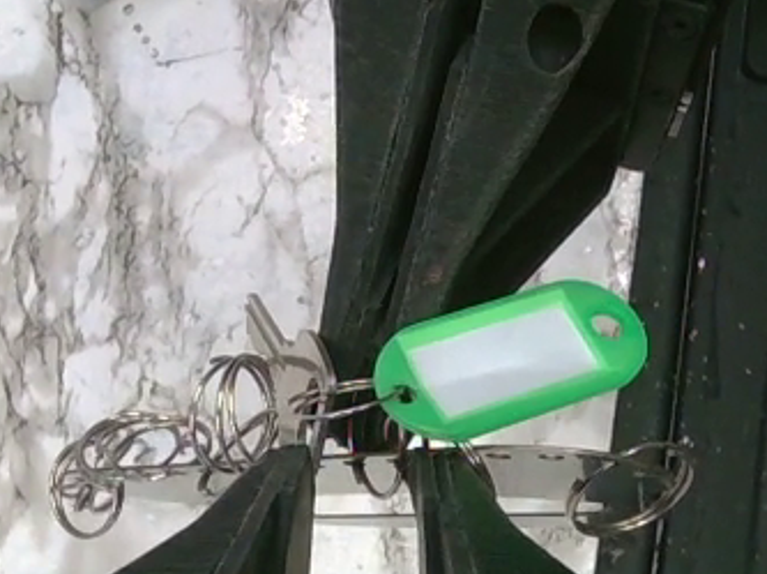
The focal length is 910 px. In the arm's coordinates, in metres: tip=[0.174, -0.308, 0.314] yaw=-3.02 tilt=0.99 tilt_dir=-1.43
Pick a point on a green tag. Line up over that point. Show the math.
Green tag: at (512, 358)
Spot straight below the gripper: (370, 470)
Error right in the picture ≈ 0.023 m
Error up in the picture ≈ 0.017 m
Picture right, in the arm's axes = (cos(yaw), sin(yaw)) = (cos(-3.02), sin(-3.02)) = (-0.993, -0.121)
Picture up, in the arm's axes = (-sin(yaw), cos(yaw)) = (0.121, -0.993)
Move = error right · picture right + error up · picture up = 0.023 · (-0.993, -0.121) + 0.017 · (0.121, -0.993) = (-0.021, -0.020) m
Target = tip + move = (0.174, -0.308) + (-0.021, -0.020) = (0.153, -0.328) m
Length of the move = √((-0.021)² + (-0.020)²) = 0.029 m
Lined up before moving (within 0.02 m)? 0.029 ≥ 0.02, so no
